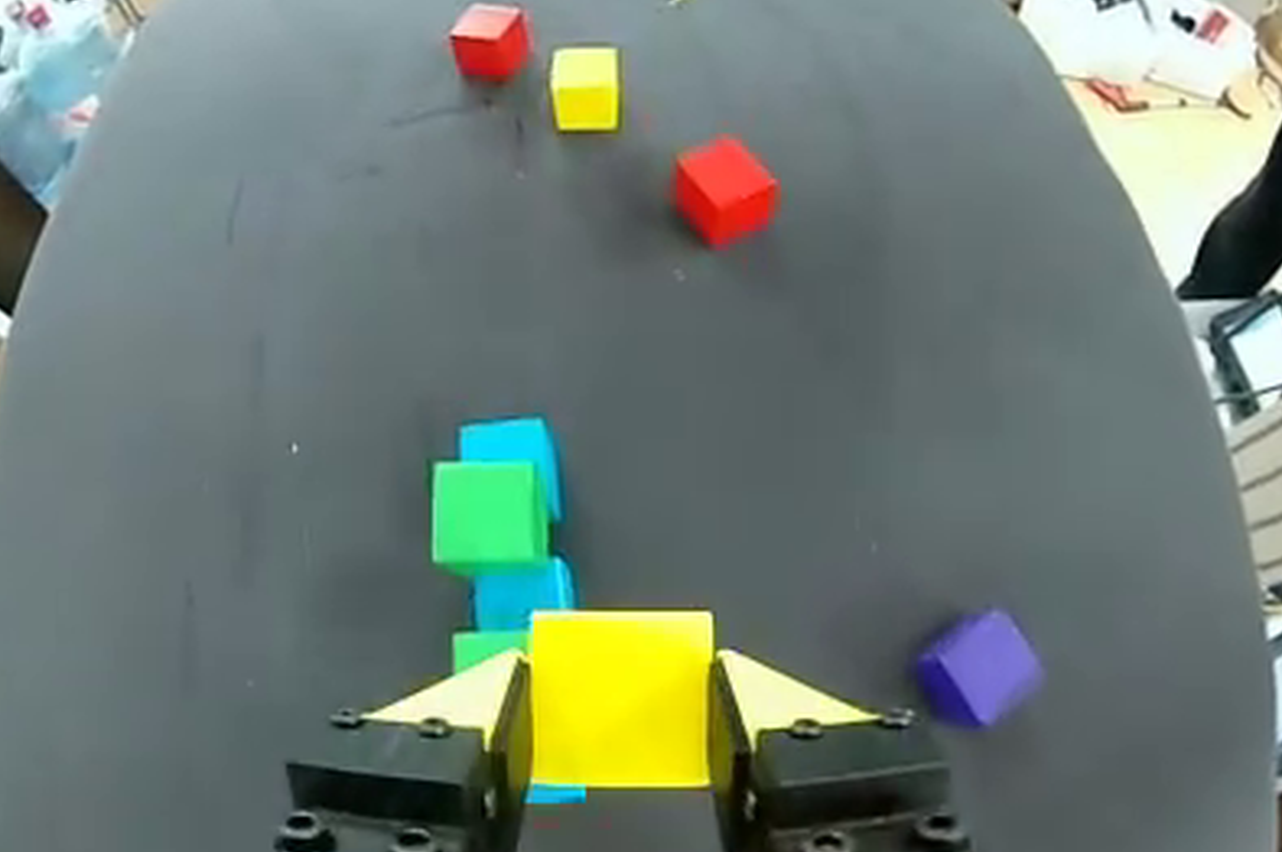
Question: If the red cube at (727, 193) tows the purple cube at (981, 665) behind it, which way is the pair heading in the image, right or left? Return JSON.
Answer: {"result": "left"}

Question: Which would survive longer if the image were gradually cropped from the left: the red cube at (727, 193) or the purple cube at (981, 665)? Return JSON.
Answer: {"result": "the purple cube"}

